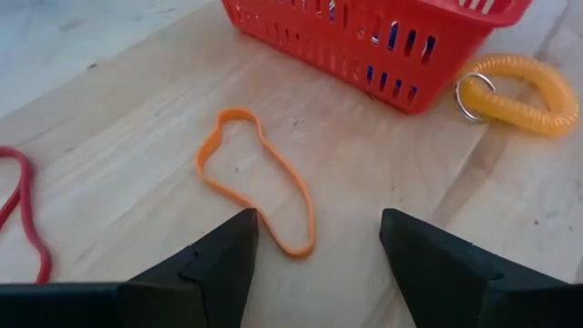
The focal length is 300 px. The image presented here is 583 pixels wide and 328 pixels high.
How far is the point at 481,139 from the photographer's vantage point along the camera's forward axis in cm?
12.2

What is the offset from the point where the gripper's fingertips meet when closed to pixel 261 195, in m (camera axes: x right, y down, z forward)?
(-0.022, -0.008, 0.002)

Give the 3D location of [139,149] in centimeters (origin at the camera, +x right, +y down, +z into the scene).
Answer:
(-6.6, -0.7, 12.5)

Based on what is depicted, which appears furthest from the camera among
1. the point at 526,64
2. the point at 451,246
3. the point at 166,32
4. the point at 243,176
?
the point at 166,32

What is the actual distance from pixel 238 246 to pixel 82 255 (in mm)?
64

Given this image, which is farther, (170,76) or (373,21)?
(170,76)

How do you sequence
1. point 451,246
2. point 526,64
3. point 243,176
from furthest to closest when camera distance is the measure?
point 526,64, point 243,176, point 451,246

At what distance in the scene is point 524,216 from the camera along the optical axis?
0.341 ft

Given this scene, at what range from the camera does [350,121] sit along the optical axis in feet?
0.424

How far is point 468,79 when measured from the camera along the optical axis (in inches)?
5.30

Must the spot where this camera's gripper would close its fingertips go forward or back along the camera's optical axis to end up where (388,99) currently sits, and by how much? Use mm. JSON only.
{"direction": "forward", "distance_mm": 22}

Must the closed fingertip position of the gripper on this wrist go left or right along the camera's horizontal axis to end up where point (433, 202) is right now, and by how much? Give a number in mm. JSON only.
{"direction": "right", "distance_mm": 41}

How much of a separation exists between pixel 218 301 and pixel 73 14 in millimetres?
209

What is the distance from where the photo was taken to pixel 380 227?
106 mm

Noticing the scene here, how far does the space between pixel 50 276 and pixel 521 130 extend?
18.8 cm

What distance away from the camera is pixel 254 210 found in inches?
4.13

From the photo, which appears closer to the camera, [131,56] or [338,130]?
[338,130]

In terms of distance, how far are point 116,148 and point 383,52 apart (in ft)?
0.389

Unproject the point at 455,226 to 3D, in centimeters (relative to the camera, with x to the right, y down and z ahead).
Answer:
(5.7, 2.1, 10.3)

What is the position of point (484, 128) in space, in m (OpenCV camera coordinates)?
(0.081, -0.016, 0.125)

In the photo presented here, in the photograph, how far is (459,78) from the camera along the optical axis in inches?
5.46

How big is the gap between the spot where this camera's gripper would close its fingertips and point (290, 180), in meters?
0.019

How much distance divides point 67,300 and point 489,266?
0.075 metres

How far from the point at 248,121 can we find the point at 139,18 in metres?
0.111

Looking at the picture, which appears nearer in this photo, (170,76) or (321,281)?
(321,281)

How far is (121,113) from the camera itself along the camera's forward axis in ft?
0.447

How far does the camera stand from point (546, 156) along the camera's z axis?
11.7 centimetres
